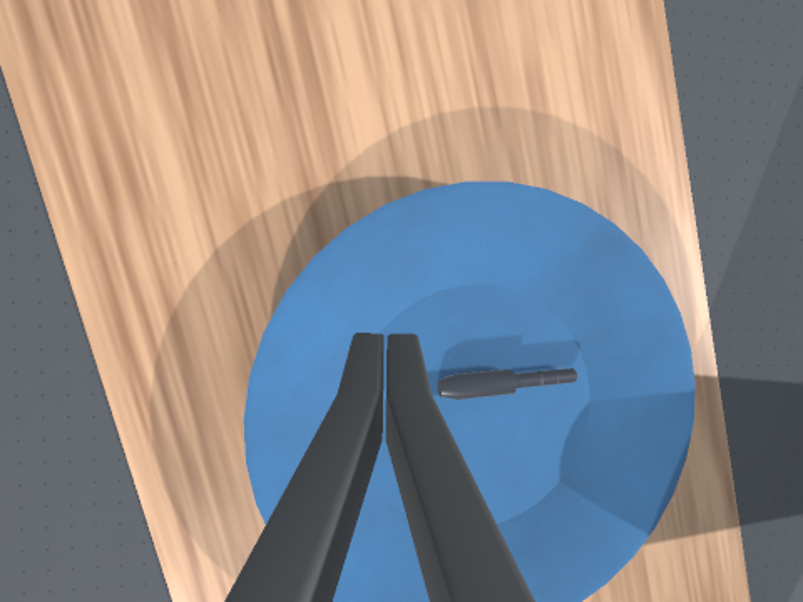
Distance the end effector must still advance to draw even with pixel column 504, row 97? Use millimetres. 138
Is the plug at column 499, row 382 less than 150 mm away from the gripper tips or not? (yes/no) Yes.
my fingertips and the plate at column 491, row 315, less than 190 mm apart? (yes/no) Yes.
Please check if the fingers are aligned to pixel column 504, row 97 within 41 mm. (yes/no) No.
How big is the gap between the gripper tips and pixel column 4, row 2? Use millimetres. 193
How far is it from the fingertips to pixel column 705, row 12? Use millimetres. 233
